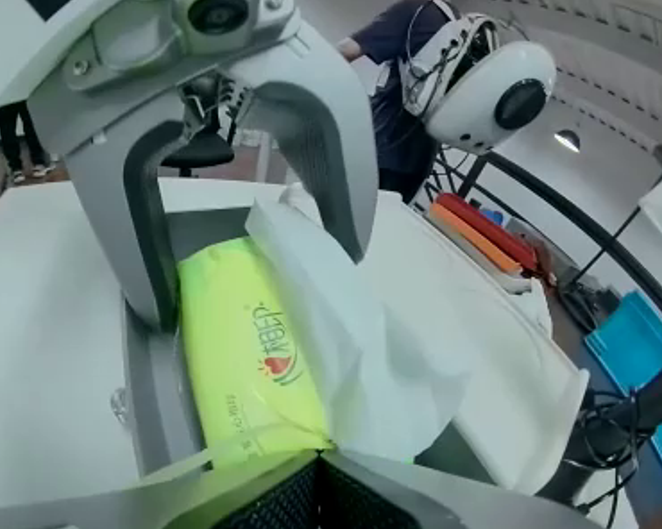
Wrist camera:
Tell me how far it is between point (326, 472) and the yellow-green tissue pack at (244, 349).

Taking depth into account, point (326, 472) and the yellow-green tissue pack at (244, 349) are 6.6 centimetres apart.

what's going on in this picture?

a robot gripper is over a gray bin holding a bright yellow-green package and a white sheet, with a person and a white robot in the background.

Along the viewing direction, how far away is point (437, 240)?

Point (437, 240) is at a depth of 24.7 centimetres.

Please tell me the depth of point (417, 479) as seen from the camera.

Along the camera's viewing axis, point (417, 479) is 6.6 centimetres out.

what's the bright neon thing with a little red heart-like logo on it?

it's a soft package that looks like a pack of tissues or wipes.

What's nearer the camera in this picture, point (181, 199) or the yellow-green tissue pack at (244, 349)?

Out of point (181, 199) and the yellow-green tissue pack at (244, 349), closest to the camera is the yellow-green tissue pack at (244, 349).

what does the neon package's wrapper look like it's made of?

it looks like thin, flexible plastic.

